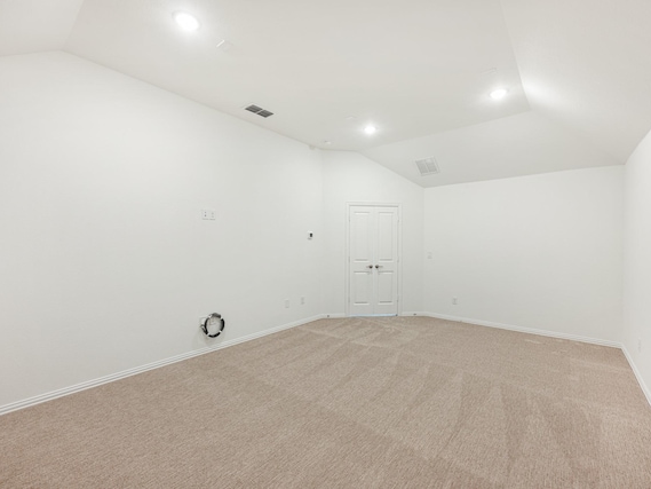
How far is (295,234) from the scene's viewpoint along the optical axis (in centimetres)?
502

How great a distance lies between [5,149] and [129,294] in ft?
5.07

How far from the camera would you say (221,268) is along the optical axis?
396cm

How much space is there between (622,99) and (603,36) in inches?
35.5

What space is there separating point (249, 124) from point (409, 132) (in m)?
2.32

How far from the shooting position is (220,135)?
394 cm

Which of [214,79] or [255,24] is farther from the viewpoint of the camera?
[214,79]

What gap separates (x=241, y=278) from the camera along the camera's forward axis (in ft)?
13.8

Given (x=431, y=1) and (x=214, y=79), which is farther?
(x=214, y=79)

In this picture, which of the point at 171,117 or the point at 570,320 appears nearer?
the point at 171,117

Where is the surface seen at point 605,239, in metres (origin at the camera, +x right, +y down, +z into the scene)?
(3.83, -0.06, 3.97)

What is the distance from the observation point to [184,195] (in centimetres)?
360

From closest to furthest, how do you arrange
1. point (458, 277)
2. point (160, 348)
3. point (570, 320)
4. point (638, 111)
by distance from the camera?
point (638, 111) → point (160, 348) → point (570, 320) → point (458, 277)

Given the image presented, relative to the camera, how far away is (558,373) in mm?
3099

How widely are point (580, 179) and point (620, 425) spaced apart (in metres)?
3.33

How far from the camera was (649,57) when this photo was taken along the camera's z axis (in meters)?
1.79

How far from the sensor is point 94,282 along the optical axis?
2.91 metres

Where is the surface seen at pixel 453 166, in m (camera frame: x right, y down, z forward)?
(2.15, -1.30, 4.93)

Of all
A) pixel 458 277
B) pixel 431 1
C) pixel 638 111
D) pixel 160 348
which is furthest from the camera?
pixel 458 277

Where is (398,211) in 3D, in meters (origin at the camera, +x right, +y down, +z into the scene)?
(1.40, -0.63, 5.64)

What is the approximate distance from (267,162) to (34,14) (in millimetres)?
2686

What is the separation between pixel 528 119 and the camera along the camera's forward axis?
3.70 m

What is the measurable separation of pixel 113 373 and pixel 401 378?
9.33 ft
